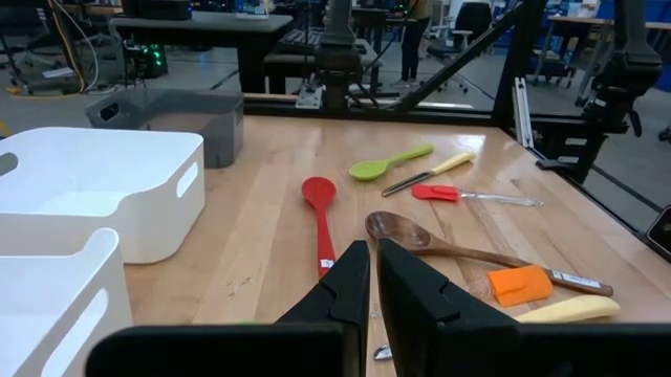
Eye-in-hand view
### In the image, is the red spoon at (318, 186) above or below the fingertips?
Above.

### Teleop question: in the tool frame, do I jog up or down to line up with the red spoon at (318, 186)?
Down.

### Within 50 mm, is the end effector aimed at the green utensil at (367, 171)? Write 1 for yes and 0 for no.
0

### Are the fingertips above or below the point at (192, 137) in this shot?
Below.

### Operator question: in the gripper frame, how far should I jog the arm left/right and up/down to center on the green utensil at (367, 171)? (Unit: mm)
30 mm right; 82 mm down.

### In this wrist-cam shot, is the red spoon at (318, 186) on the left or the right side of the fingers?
Left.

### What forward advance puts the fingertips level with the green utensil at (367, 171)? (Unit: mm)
367 mm.

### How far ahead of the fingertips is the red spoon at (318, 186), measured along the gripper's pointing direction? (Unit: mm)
312 mm.

